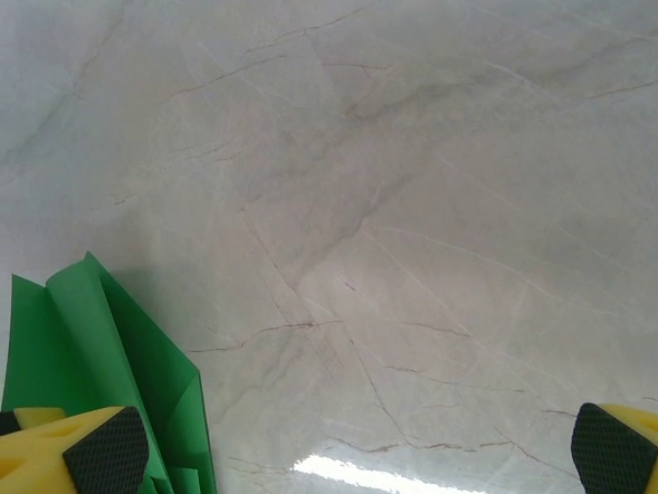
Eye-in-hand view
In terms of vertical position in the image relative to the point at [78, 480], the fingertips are further up.
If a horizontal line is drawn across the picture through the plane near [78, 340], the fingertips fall below it.
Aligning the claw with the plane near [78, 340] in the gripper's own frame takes 13.0 centimeters to the left and 5.0 centimeters down.
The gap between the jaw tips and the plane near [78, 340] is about 17.0 centimeters.
